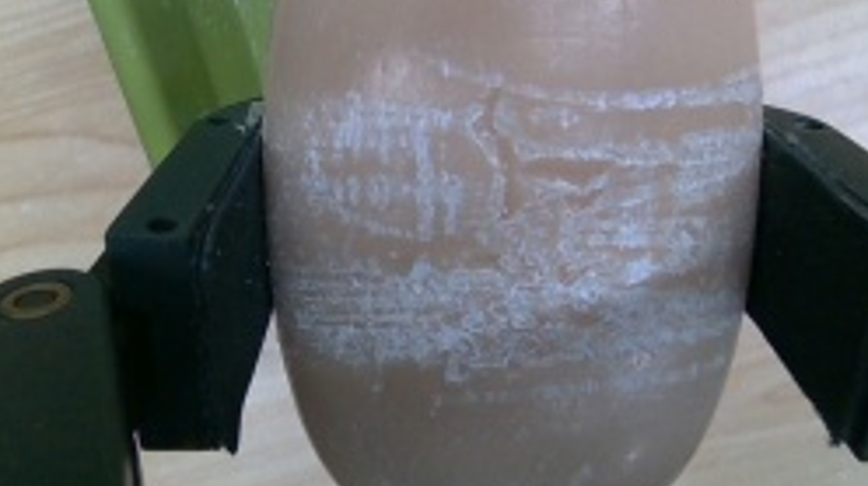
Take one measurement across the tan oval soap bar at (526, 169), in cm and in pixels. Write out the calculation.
Real span ≈ 5.0 cm
Opposite edges: (267, 169), (754, 169)
Span in pixels = 754 - 267 = 487 px
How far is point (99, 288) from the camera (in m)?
0.070
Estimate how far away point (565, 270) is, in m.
0.073
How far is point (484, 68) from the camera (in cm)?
6.8
